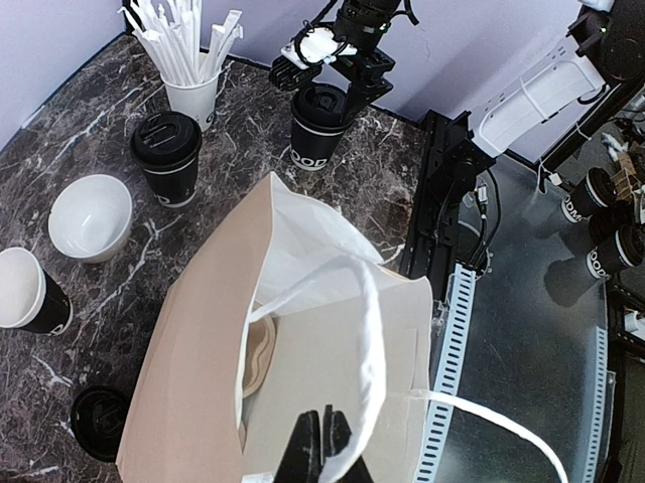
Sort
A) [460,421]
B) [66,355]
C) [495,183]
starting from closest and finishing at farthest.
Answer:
[66,355] < [460,421] < [495,183]

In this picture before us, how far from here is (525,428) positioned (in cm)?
40.4

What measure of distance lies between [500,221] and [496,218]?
11 millimetres

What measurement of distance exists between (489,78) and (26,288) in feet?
2.599

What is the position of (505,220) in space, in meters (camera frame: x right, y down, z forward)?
(0.351, -0.040, 0.568)

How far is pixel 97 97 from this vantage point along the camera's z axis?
0.514 m

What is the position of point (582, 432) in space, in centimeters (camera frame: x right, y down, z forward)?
(47.1, 33.3, 41.6)

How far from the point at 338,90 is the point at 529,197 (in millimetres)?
458

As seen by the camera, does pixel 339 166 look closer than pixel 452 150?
No

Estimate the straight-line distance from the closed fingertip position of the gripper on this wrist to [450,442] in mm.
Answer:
402

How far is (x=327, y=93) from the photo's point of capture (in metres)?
0.443

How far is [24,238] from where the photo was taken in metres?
0.381

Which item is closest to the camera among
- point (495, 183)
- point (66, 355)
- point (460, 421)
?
point (66, 355)

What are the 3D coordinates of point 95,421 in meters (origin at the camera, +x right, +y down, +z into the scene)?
(-0.250, 0.204, 0.304)

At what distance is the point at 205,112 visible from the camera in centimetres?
48.0

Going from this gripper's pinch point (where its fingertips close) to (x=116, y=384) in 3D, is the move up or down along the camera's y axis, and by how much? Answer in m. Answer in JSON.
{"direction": "down", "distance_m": 0.115}

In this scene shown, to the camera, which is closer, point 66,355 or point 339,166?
point 66,355

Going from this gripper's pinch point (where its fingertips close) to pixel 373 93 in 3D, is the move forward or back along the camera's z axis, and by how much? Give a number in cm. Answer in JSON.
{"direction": "forward", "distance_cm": 27.8}

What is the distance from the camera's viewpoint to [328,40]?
33.3 cm

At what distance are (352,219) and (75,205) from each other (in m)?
0.389

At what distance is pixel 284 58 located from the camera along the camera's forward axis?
12.63 inches

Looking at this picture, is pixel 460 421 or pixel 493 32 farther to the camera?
pixel 493 32

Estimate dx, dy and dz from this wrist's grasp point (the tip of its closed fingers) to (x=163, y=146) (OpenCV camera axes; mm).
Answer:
(-170, -162, 259)

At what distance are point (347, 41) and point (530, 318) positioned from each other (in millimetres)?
499

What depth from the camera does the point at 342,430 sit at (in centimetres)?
7.7

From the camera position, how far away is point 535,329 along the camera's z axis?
1.584 ft

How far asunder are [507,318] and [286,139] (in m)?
0.458
